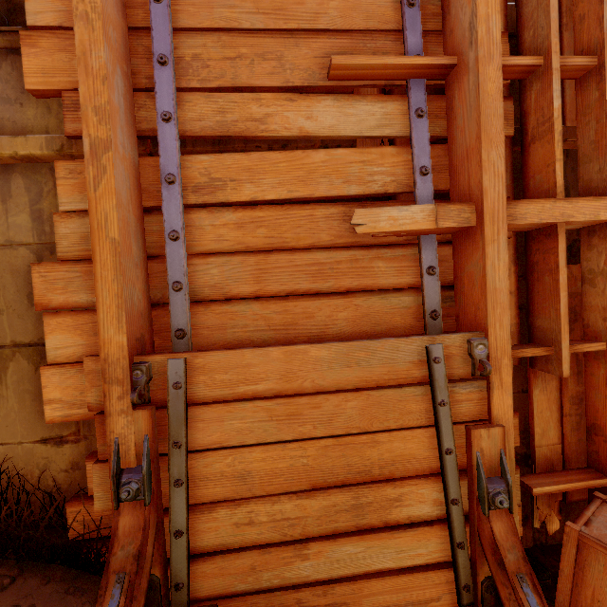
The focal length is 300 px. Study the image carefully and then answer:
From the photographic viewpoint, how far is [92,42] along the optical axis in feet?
4.78

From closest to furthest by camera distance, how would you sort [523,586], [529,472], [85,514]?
[523,586] → [85,514] → [529,472]

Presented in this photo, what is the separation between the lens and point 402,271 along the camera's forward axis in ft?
6.33

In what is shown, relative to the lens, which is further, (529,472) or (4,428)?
(529,472)

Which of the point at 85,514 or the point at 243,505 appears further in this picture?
the point at 85,514

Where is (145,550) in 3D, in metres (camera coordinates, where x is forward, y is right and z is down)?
(1.40, -0.73, 1.14)

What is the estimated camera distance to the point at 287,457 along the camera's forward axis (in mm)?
1625

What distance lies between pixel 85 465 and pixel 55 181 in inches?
70.7

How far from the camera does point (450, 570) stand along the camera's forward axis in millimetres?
1729

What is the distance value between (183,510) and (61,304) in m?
1.33

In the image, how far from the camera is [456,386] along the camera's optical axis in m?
1.70

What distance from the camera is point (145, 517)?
57.1 inches

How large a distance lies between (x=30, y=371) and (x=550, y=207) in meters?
3.28

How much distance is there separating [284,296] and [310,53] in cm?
149

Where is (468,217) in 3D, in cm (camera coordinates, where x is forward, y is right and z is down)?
(170, 92, -48)

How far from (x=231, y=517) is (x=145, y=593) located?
0.44m

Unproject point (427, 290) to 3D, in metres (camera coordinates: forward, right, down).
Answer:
(1.92, 0.78, -0.08)

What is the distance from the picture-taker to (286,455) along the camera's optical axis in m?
1.62

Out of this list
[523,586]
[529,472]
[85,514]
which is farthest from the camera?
[529,472]

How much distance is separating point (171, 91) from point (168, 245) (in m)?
0.88

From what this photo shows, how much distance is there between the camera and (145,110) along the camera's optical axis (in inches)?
69.5

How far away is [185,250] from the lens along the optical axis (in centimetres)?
180
